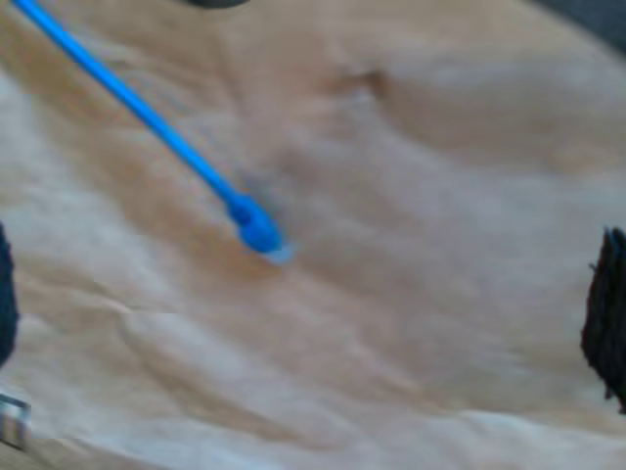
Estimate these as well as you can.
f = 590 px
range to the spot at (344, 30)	260 mm.
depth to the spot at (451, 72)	260 mm.
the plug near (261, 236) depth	284 mm.
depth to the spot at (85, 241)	309 mm.
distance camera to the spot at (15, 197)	308 mm.
